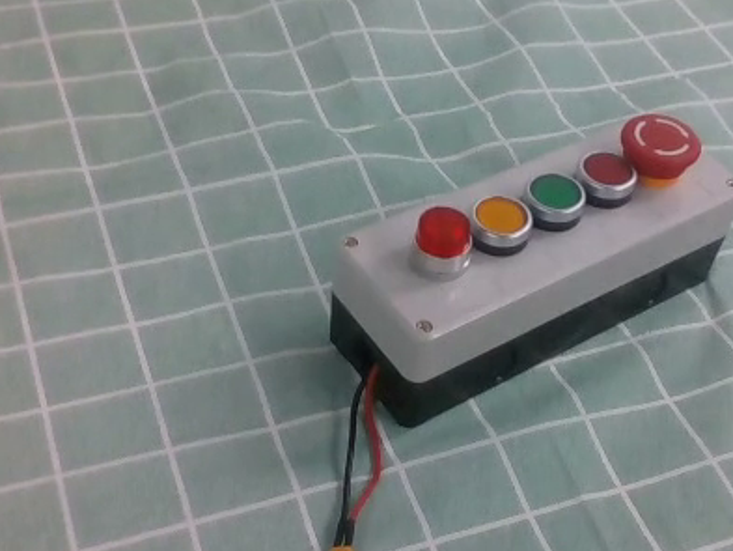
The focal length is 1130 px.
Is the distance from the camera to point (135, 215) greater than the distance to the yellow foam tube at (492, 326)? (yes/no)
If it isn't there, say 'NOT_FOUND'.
NOT_FOUND
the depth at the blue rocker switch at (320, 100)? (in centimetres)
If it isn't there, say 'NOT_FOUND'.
NOT_FOUND
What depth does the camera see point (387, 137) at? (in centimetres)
66.1
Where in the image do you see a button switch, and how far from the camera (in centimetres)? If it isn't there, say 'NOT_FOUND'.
(444, 234), 49.1 cm
